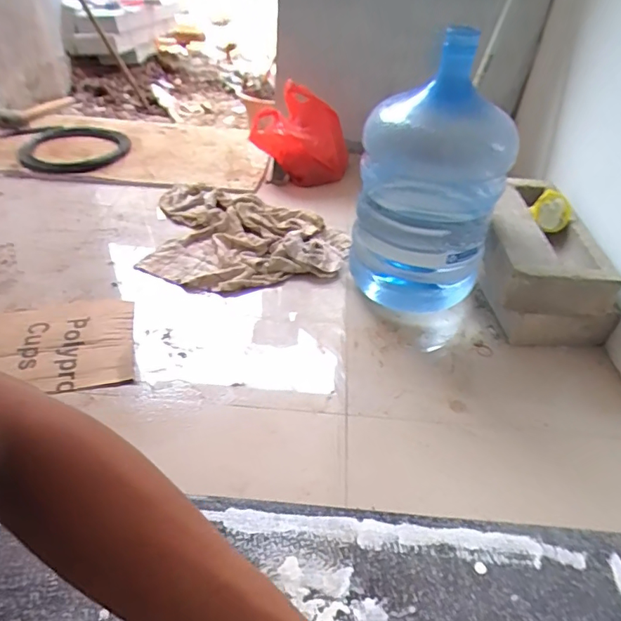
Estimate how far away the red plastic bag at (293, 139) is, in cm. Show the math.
Edge pixels: (265, 107), (339, 180)
Actual span ≈ 29.8 cm
Apparent span = √((339 − 265)² + (180 − 107)²) = 104 px
Focal length ≈ 500 px
Depth = focal length × actual span ÷ apparent span = 500 × 29.8 ÷ 104 = 143.3 cm
